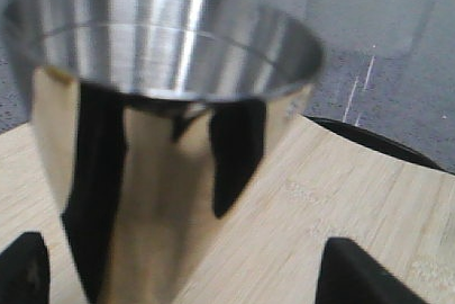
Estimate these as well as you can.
How far is the fingertip position from the steel jigger @ column 155, row 172?
[A] 8.3 inches
[B] 4.2 inches
[C] 1.1 inches
[D] 2.1 inches
[D]
